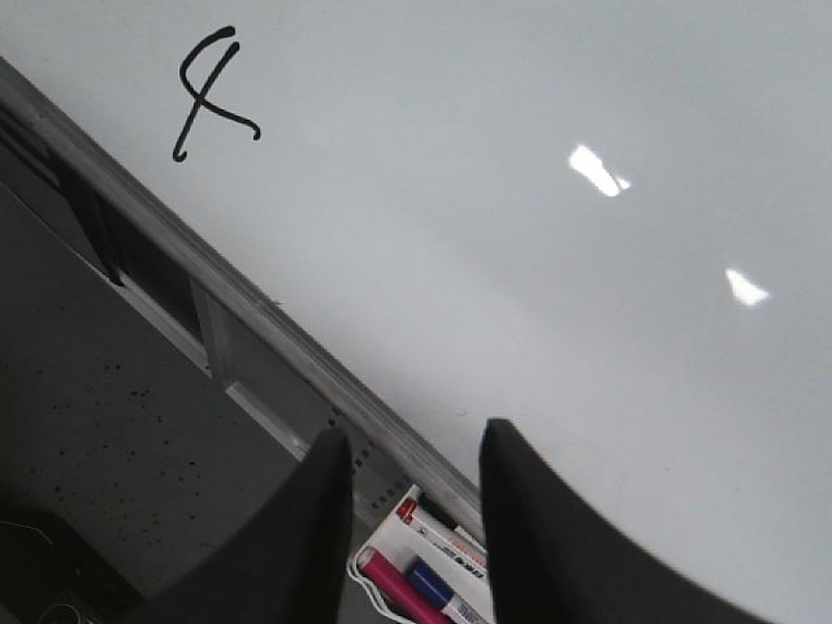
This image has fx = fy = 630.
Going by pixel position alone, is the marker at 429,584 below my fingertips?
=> yes
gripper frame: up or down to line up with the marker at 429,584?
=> down
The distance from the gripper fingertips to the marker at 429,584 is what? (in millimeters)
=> 344
